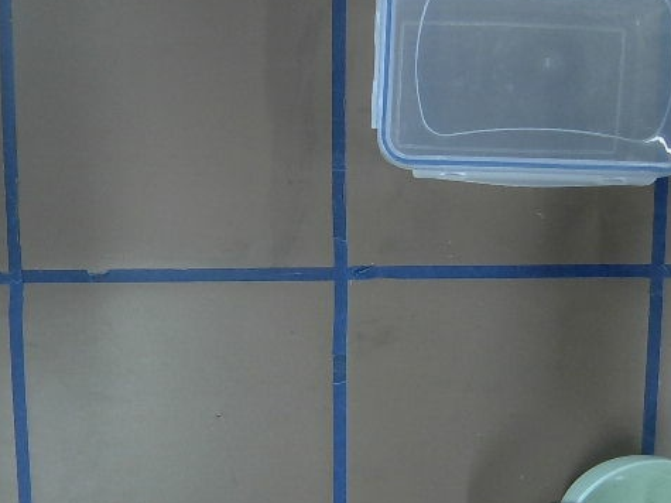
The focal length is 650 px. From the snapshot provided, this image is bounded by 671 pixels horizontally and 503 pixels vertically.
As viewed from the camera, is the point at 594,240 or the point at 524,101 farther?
the point at 594,240

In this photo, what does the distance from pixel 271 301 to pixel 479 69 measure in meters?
0.217

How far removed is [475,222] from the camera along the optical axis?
49.4cm

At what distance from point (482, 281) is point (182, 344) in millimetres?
231

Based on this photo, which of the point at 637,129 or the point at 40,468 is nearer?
the point at 637,129

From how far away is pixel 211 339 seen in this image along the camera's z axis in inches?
19.26

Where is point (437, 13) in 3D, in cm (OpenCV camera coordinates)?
(6.2, -14.6, 41.3)

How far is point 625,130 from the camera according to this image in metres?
0.429

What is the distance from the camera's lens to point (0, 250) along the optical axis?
47.7 centimetres

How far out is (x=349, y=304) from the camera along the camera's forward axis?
1.618 feet

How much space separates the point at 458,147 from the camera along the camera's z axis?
0.418 m

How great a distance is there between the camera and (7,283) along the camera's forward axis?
18.86 inches

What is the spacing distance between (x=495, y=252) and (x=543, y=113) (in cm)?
11.3

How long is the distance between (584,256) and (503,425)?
5.60 inches

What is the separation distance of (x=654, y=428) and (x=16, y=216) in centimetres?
51.2

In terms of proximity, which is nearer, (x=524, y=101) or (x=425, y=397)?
(x=524, y=101)

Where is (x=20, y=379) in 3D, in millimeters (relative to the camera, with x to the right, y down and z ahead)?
(-241, 98, 483)

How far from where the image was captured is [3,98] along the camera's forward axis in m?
0.472

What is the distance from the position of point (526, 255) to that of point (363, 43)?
197 mm

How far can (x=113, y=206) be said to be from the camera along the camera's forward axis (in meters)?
0.480

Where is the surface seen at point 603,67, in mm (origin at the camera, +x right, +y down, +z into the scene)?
(170, -117, 430)
